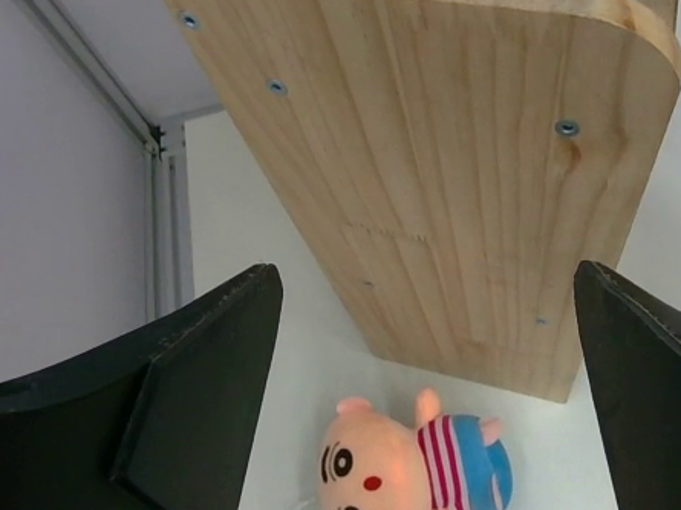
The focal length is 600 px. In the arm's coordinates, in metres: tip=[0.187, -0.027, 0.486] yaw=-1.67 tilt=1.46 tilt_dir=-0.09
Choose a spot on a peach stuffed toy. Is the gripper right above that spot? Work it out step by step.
Peach stuffed toy: pixel (394, 480)
Spot straight below the gripper: (488, 503)
Gap right in the picture ≈ -0.075 m
Gap up in the picture ≈ 0.015 m
Picture right, in the arm's axes = (cos(yaw), sin(yaw)) = (cos(-1.67), sin(-1.67)) = (-0.099, -0.995)
Picture up, in the arm's axes = (-sin(yaw), cos(yaw)) = (0.995, -0.099)
Move = gap right · picture right + gap up · picture up = -0.075 · (-0.099, -0.995) + 0.015 · (0.995, -0.099) = (0.022, 0.073) m
Target = tip + move = (0.187, -0.027) + (0.022, 0.073) = (0.209, 0.046) m
Distance to move = √(0.022² + 0.073²) = 0.076 m
Lined up (within 0.02 m)? 0.076 ≥ 0.02, so no
